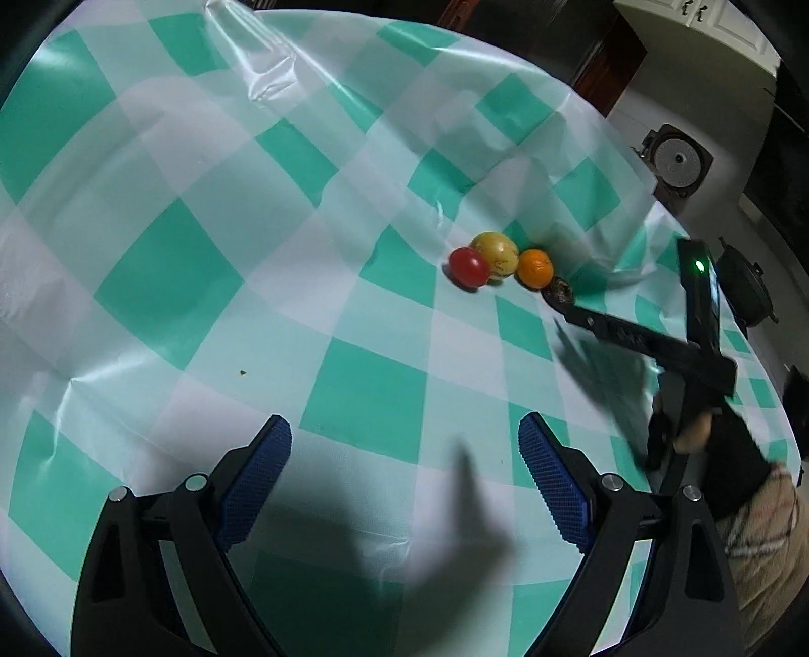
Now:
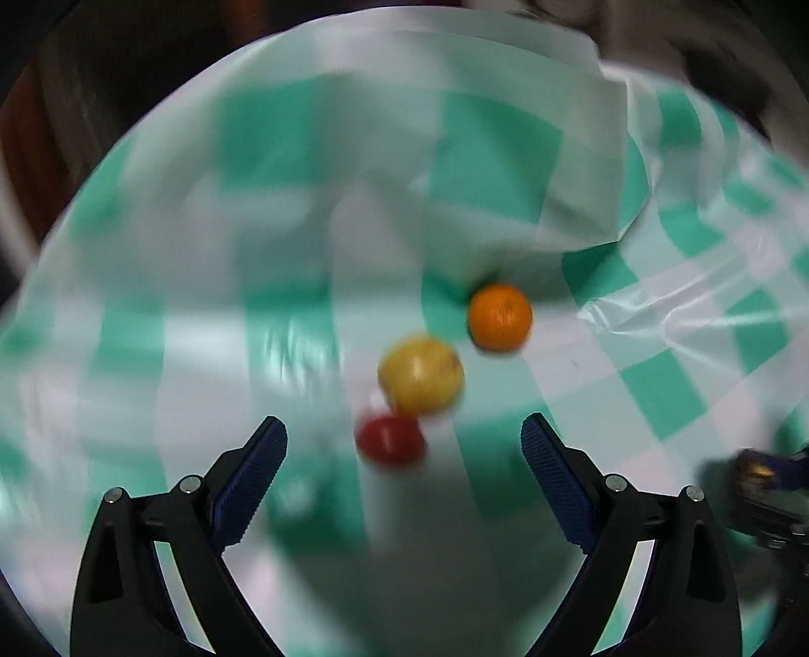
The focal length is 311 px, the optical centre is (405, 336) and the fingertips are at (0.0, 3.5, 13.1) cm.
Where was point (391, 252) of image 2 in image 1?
[509, 197]
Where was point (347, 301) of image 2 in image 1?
[470, 201]
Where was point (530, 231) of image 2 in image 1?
[580, 232]
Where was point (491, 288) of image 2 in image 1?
[540, 251]
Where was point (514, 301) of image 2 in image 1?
[548, 263]
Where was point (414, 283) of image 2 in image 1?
[505, 222]
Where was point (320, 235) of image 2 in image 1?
[494, 163]
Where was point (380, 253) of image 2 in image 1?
[505, 195]
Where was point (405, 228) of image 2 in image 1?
[529, 192]
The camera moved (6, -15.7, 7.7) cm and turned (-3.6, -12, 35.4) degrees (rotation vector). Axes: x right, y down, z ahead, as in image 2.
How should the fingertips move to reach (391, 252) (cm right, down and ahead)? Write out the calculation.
Same point in image 1: (509, 197)
Lens distortion: too large to triangulate
Depth by eye ≈ 17.1 cm
Right of the camera = (x - centre x) · depth / focal length = (391 - 405) · 17.1 / 311 = -0.8 cm
Down from the camera = (y - centre y) · depth / focal length = (252 - 336) · 17.1 / 311 = -4.6 cm
Offset = (right, down, depth) - fingertips = (-0.8, -4.6, 17.1) - (0.0, 3.5, 13.1) = (-0.8, -8.1, 4.0) cm
Would closing now pinch that exact spot? no
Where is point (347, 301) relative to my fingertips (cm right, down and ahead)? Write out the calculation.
Same point in image 1: (470, 201)
Lens distortion: too large to triangulate
Depth by eye ≈ 18.3 cm
Right of the camera = (x - centre x) · depth / focal length = (347 - 405) · 18.3 / 311 = -3.4 cm
Down from the camera = (y - centre y) · depth / focal length = (301 - 336) · 18.3 / 311 = -2.1 cm
Offset = (right, down, depth) - fingertips = (-3.4, -2.1, 18.3) - (0.0, 3.5, 13.1) = (-3.4, -5.6, 5.2) cm
Would closing now pinch that exact spot? no
